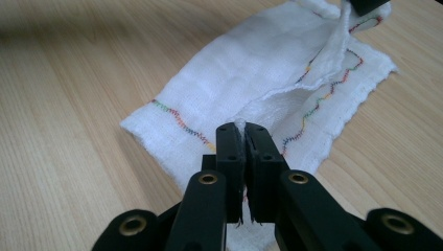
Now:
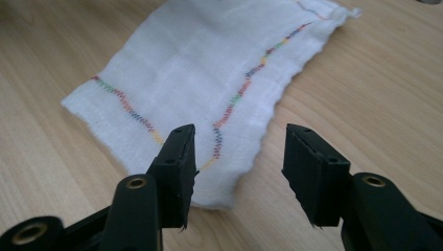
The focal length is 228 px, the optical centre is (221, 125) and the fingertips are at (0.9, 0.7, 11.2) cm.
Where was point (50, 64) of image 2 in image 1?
[109, 86]
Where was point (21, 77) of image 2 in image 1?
[81, 98]
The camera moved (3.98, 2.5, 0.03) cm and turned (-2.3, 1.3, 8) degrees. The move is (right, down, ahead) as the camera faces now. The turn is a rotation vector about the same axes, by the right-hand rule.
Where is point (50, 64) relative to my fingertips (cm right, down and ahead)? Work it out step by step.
In image 1: (109, 86)
Lens distortion: small
With the camera's turn undone = (109, 86) rotated by (2.3, -1.3, -8) degrees = (97, 93)
Disparity in x = 97 - 50 = 47 px
Pixels from centre = 97 - 221 = -124 px
Depth = (focal length * move right - pixels from centre * move ahead) / disparity = (228 * 3.98 - (-124) * 0.03) / 47 = (907.44 - (-3.72)) / 47 = 911.16 / 47 = 19.4 cm
Right of the camera ~ -14.7 cm
Down from the camera ~ -5.2 cm
From the fingertips = (right, down, depth) - fingertips = (-14.7, -5.2, 19.4) - (0.9, 0.7, 11.2) = (-15.6, -5.9, 8.2) cm
Between the fingers? no
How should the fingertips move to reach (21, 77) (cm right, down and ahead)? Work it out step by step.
In image 1: (81, 98)
Lens distortion: small
With the camera's turn undone = (81, 98) rotated by (2.3, -1.3, -8) degrees = (70, 109)
Disparity in x = 70 - 21 = 49 px
Pixels from centre = 70 - 221 = -151 px
Depth = (focal length * move right - pixels from centre * move ahead) / disparity = (228 * 3.98 - (-151) * 0.03) / 49 = (907.44 - (-4.53)) / 49 = 911.97 / 49 = 18.6 cm
Right of the camera ~ -16.5 cm
Down from the camera ~ -3.9 cm
From the fingertips = (right, down, depth) - fingertips = (-16.5, -3.9, 18.6) - (0.9, 0.7, 11.2) = (-17.4, -4.6, 7.4) cm
Between the fingers? no
